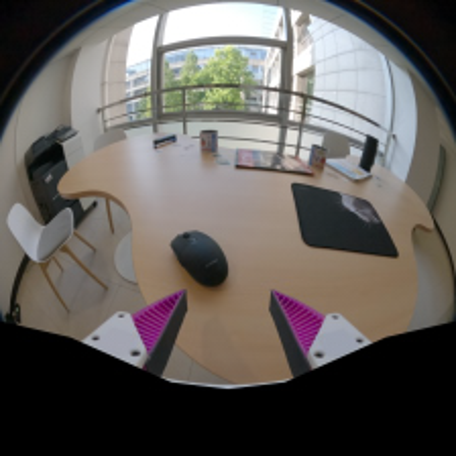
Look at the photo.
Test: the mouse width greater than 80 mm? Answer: no
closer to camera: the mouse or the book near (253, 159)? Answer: the mouse
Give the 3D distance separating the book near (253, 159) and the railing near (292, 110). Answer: ~1501 mm
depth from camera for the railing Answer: ~1527 mm
